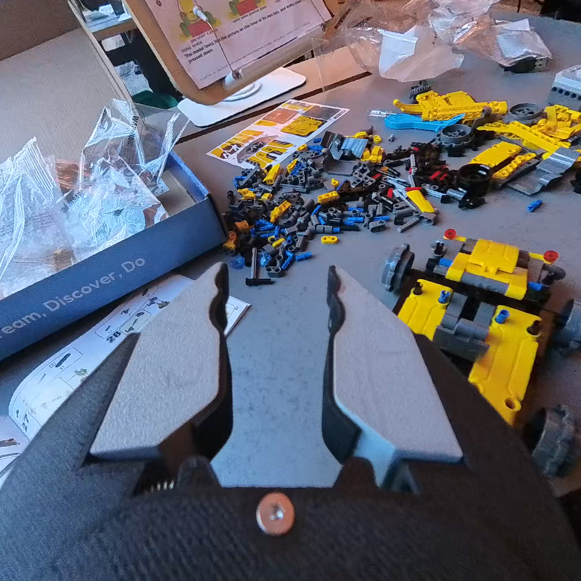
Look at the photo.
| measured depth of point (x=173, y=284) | 31.3 cm |
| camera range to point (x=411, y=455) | 6.2 cm |
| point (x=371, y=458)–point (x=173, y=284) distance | 28.5 cm |
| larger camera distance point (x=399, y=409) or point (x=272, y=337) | Point (x=272, y=337) |
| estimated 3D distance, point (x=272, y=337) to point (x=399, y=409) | 19.1 cm |
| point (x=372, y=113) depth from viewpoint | 45.3 cm |
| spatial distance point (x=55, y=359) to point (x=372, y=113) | 48.6 cm |
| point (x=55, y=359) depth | 26.4 cm |
